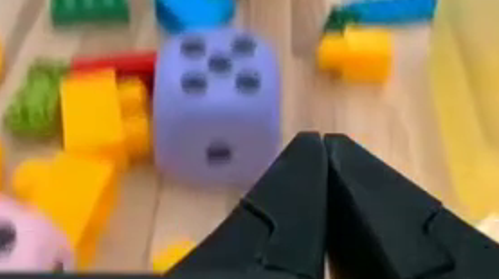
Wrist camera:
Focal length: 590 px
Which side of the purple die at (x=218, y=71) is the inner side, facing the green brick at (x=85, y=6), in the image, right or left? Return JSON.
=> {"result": "left"}
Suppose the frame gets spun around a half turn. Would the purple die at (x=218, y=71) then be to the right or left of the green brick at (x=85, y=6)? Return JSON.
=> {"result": "left"}
